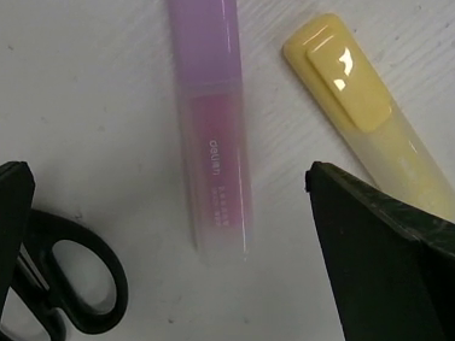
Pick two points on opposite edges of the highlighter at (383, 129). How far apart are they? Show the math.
Actual span ≈ 2.3 cm
Edge pixels: (353, 150), (403, 117)
Span in the image = √((403 - 353)² + (150 - 117)²) = 60 px
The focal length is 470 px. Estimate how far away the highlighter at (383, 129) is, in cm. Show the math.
Depth = focal length · actual span / span in the image = 470 · 2.3 / 60 = 18.0 cm
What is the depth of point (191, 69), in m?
0.166
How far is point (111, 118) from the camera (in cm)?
18.3
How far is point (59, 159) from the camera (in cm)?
18.5
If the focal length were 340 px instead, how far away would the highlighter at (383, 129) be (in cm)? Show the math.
Depth = focal length · actual span / span in the image = 340 · 2.3 / 60 = 13.0 cm
